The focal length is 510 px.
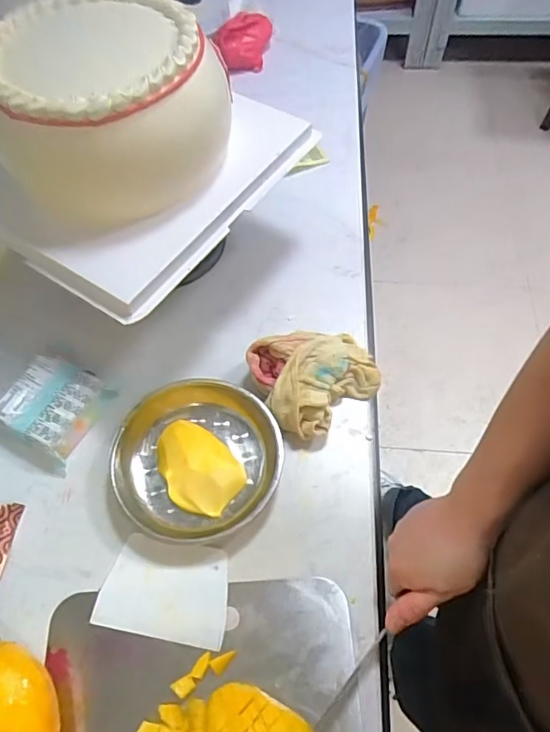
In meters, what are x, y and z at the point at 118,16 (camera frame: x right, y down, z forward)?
(-0.171, -0.381, 0.565)

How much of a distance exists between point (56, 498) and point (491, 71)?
2.345 m

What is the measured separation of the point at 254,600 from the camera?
51.0cm

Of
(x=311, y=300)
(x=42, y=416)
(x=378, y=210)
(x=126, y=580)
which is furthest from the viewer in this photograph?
(x=378, y=210)

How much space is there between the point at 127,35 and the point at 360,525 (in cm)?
58.7

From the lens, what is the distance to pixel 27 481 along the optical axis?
0.580m

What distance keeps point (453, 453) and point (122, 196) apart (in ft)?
3.951

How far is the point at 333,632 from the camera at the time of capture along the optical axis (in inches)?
19.40

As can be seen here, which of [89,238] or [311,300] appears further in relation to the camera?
[311,300]

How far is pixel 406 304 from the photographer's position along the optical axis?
1.726 metres

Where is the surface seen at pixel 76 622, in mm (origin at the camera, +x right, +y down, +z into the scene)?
(-199, 258, 504)

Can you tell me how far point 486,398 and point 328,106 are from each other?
102.7 centimetres

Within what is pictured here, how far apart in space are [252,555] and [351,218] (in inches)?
19.61

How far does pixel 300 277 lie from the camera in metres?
0.726

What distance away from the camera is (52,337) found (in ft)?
2.198

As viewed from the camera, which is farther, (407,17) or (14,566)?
(407,17)

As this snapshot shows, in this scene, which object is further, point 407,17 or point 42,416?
point 407,17

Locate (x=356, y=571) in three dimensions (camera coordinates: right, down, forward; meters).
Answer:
(0.083, 0.210, 0.520)

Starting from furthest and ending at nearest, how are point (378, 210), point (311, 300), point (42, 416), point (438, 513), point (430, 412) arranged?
point (378, 210) > point (430, 412) > point (311, 300) > point (42, 416) > point (438, 513)

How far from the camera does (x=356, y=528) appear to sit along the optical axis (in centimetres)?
54.2

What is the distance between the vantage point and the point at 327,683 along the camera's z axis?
18.42 inches

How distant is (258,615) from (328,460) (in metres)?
0.179

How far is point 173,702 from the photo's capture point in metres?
0.463
